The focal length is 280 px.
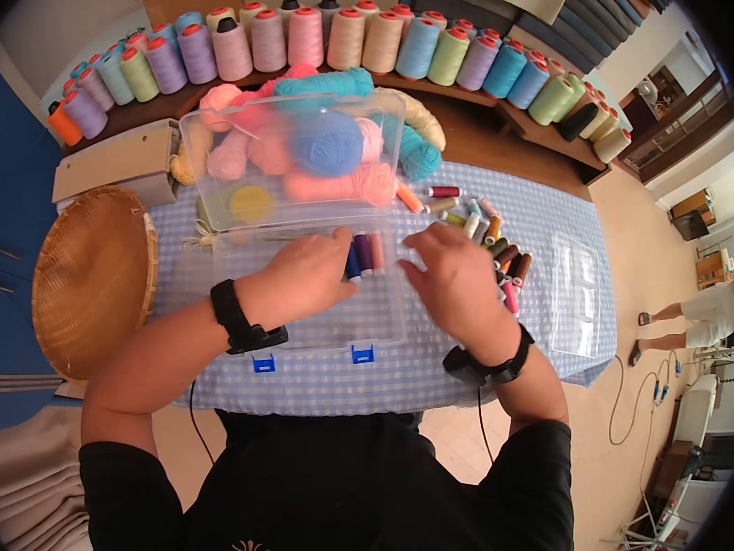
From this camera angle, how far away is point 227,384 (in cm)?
31.7

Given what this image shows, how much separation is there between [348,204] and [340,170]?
93 millimetres

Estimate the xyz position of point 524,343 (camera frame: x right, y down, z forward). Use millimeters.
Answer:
(175, 73, 269)

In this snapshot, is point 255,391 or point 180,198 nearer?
point 255,391

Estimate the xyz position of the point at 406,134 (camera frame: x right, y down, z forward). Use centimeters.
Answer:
(6.4, -21.7, 39.6)

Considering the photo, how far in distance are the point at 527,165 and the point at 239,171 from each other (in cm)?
54.3

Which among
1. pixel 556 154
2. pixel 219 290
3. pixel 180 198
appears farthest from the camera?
pixel 556 154

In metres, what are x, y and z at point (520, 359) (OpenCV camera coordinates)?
(0.169, 0.089, 0.264)

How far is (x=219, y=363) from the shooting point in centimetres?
32.0

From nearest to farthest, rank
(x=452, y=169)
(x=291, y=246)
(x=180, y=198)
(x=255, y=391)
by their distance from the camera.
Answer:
(x=291, y=246) → (x=255, y=391) → (x=180, y=198) → (x=452, y=169)

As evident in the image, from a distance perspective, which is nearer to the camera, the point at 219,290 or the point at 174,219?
the point at 219,290

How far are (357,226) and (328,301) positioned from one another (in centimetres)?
14.8

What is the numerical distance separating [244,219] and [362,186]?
0.564 ft

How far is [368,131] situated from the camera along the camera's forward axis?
363 millimetres

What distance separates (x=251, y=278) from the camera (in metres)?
0.241

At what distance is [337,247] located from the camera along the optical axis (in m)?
0.307

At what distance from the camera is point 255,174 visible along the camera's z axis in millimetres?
396

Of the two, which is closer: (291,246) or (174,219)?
(291,246)

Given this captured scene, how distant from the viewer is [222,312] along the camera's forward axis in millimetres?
215

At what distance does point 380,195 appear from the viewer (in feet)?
1.225

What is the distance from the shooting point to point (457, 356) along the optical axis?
12.07 inches

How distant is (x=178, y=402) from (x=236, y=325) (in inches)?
9.05

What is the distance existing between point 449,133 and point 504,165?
12.6 cm
